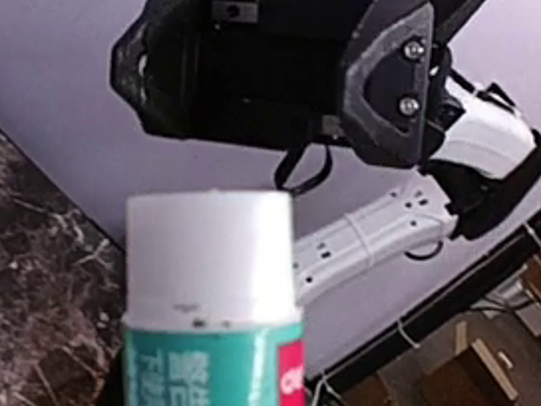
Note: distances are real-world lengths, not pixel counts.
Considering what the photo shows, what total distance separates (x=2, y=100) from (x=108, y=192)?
6.73 inches

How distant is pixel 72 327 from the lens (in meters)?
0.607

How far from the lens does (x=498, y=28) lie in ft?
2.355

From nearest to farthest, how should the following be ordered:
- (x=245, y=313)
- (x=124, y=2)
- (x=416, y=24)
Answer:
1. (x=245, y=313)
2. (x=416, y=24)
3. (x=124, y=2)

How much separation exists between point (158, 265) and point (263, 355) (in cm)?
1.6

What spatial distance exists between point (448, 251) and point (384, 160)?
589mm

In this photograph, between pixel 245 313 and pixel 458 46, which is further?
pixel 458 46

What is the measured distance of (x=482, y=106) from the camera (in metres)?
0.510

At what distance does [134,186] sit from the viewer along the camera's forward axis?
31.85 inches

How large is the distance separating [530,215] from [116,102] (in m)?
0.515

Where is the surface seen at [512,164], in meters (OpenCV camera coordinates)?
(0.212, -0.030, 0.575)

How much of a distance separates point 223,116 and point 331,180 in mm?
471

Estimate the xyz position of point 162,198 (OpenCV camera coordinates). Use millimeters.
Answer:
(-13, -1, 81)

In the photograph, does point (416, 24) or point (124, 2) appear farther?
point (124, 2)

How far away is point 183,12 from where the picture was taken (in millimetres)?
277

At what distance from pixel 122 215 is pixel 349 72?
624 mm

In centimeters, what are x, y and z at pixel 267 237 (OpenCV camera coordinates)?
(0.0, 0.4, 8.2)

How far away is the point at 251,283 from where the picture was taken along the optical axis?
0.079 m

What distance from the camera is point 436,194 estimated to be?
623 mm

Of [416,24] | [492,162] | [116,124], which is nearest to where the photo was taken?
[416,24]

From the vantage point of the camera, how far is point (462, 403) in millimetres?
3678

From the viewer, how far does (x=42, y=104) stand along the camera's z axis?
0.775 meters

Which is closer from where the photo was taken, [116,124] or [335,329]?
[116,124]
